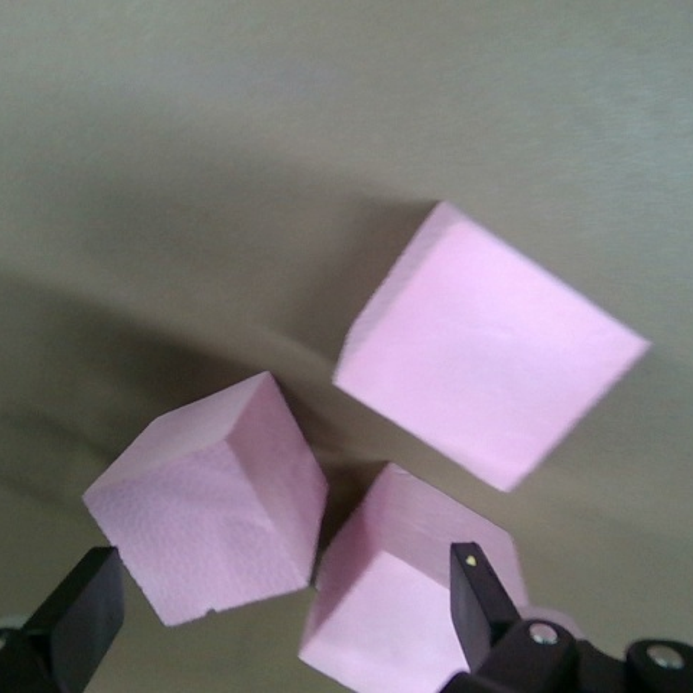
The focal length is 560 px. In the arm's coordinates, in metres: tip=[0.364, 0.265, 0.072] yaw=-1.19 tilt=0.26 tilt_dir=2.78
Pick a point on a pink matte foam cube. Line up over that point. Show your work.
Pink matte foam cube: pixel (380, 634)
Where the gripper would land: (328, 436)
Gap right in the picture ~ 0.027 m
Gap up in the picture ~ -0.044 m
Picture right, in the arm's axes = (cos(yaw), sin(yaw)) = (cos(-1.19), sin(-1.19)) = (0.372, -0.928)
Picture up, in the arm's axes = (-sin(yaw), cos(yaw)) = (0.928, 0.372)
Move = gap right * picture right + gap up * picture up = 0.027 * (0.372, -0.928) + (-0.044) * (0.928, 0.372) = (-0.031, -0.041) m
Target = tip + move = (0.364, 0.265) + (-0.031, -0.041) = (0.333, 0.224) m
Length of the move = sqrt((-0.031)**2 + (-0.041)**2) = 0.051 m
Already lined up (within 0.02 m)? 0.051 >= 0.02, so no
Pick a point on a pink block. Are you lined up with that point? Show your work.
Pink block: pixel (210, 506)
Where the gripper would land: (328, 436)
Gap right in the picture ~ -0.028 m
Gap up in the picture ~ 0.005 m (measured parallel to the ground, though from here the point appears below the landing spot)
Picture right, in the arm's axes = (cos(yaw), sin(yaw)) = (cos(-1.19), sin(-1.19)) = (0.372, -0.928)
Picture up, in the arm's axes = (-sin(yaw), cos(yaw)) = (0.928, 0.372)
Move = gap right * picture right + gap up * picture up = -0.028 * (0.372, -0.928) + 0.005 * (0.928, 0.372) = (-0.006, 0.028) m
Target = tip + move = (0.364, 0.265) + (-0.006, 0.028) = (0.358, 0.293) m
Length of the move = sqrt((-0.006)**2 + 0.028**2) = 0.029 m
Lined up (within 0.02 m)? 0.029 >= 0.02, so no
